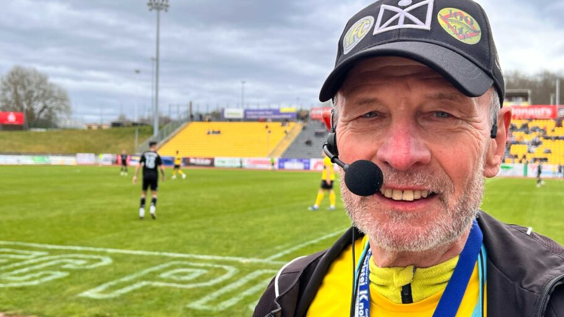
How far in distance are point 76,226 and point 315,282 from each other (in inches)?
425

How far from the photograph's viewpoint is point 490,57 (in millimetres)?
1417

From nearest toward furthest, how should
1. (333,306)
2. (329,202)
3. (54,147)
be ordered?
(333,306) < (329,202) < (54,147)

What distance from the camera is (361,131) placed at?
1.55 meters

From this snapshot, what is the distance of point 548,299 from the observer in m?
1.31

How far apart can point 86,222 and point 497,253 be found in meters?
11.8

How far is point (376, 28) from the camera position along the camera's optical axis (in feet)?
4.87

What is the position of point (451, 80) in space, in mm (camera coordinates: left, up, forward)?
(-507, 234, 1337)

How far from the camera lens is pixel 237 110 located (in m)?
68.1

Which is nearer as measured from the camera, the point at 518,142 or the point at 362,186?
the point at 362,186

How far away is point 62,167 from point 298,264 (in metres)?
45.1

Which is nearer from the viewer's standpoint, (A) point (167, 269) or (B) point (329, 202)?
(A) point (167, 269)

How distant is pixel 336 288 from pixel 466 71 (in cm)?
99

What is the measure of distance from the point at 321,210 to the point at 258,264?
758 centimetres

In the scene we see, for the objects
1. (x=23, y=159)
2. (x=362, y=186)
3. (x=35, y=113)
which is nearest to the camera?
(x=362, y=186)

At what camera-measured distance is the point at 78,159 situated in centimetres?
5136

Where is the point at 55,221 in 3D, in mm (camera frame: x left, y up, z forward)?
(5872, -1639, 11915)

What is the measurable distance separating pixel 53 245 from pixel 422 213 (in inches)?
366

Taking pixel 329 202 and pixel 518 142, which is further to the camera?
pixel 518 142

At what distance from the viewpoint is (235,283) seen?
656 centimetres

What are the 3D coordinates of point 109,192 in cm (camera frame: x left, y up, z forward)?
(748, -148, 1986)

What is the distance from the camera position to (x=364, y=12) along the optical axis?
1566 mm

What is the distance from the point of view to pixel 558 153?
46405mm
